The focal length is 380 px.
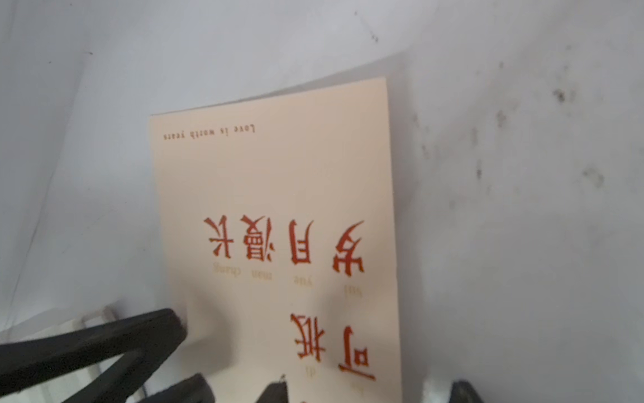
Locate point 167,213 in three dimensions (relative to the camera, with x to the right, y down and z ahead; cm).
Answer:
(-5.3, 0.4, 14.0)

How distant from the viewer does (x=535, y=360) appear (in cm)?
8.3

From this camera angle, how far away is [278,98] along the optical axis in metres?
0.109

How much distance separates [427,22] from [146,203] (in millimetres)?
113

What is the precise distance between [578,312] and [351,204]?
0.059 metres

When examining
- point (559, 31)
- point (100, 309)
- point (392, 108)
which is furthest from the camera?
point (100, 309)

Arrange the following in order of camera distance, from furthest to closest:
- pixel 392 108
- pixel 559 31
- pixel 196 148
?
pixel 196 148 > pixel 392 108 > pixel 559 31

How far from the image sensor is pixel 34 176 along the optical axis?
18.0cm

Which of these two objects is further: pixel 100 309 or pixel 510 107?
pixel 100 309

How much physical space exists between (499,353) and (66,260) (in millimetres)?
177

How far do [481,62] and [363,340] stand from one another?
0.075 m

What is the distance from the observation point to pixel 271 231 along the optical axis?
118 millimetres

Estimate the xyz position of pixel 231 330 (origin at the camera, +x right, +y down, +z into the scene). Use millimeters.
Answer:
(-30, 40, 133)

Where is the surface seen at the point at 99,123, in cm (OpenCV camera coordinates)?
(-8.2, -2.7, 15.2)

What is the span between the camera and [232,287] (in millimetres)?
130

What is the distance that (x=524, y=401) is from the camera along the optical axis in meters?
0.086

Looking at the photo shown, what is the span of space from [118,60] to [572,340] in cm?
16.0

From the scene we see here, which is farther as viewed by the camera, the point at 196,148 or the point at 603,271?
the point at 196,148

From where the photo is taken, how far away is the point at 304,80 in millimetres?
104

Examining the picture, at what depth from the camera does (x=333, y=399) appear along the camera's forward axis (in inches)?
4.52

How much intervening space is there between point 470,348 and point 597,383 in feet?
0.091

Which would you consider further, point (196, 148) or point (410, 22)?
point (196, 148)

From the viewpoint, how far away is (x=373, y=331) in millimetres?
104
